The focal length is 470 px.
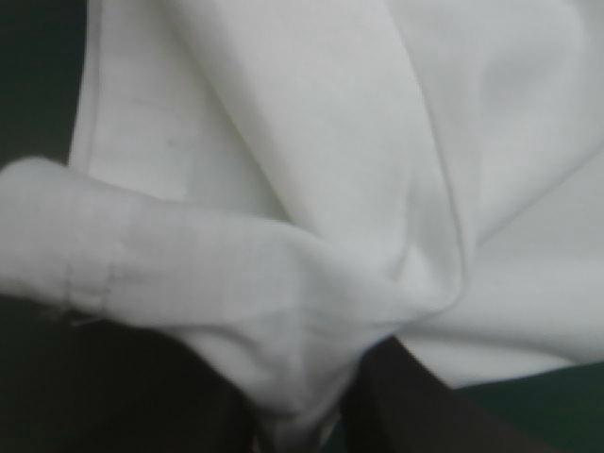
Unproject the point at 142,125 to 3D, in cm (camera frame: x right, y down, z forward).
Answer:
(-3.5, -1.7, 10.5)

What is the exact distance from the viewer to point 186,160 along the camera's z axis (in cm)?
10.7

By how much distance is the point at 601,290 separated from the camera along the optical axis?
12.5cm

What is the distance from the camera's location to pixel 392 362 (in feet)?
0.272

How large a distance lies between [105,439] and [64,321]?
57 mm

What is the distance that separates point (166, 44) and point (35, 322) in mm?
70

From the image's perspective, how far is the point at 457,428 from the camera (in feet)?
0.207

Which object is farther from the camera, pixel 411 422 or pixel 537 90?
pixel 537 90

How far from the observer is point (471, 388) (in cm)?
12.5

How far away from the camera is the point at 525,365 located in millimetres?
128

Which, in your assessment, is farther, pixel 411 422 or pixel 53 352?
pixel 53 352

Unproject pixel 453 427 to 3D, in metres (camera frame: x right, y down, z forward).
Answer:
(0.021, 0.030, 0.064)

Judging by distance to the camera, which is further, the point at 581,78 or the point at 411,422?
the point at 581,78

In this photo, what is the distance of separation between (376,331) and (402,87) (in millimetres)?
58

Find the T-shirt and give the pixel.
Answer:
[311, 236]

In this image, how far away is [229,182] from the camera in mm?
109

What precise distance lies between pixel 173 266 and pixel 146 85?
4.1 centimetres

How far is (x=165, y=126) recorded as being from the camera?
106 mm
